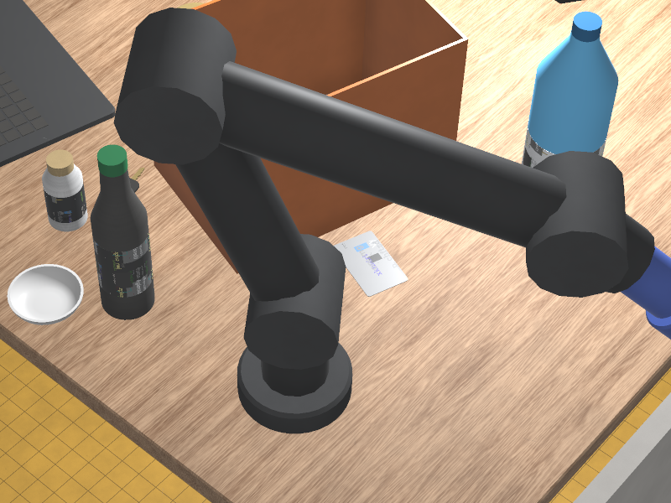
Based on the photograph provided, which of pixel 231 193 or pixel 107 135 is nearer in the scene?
pixel 231 193

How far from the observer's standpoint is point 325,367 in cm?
167.1

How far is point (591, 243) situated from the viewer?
56.97 inches

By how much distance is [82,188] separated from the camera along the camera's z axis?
6.036 ft

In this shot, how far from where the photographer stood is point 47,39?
2068mm

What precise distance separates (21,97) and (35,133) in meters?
0.067

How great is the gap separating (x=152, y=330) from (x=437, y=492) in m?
0.369

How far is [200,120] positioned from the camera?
1364mm

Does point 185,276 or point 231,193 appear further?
point 185,276

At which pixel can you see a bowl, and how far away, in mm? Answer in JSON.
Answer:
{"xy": [45, 294], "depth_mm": 1801}

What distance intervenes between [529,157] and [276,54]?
342mm

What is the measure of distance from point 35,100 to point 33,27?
137 mm

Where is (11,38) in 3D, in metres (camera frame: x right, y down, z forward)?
(-0.417, -0.273, 2.067)

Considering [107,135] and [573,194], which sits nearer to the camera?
[573,194]

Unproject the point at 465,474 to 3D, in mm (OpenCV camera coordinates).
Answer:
(135, 230, 1664)

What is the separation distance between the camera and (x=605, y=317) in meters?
1.806

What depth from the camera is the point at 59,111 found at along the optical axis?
6.501 feet

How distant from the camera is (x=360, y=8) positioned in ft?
6.403
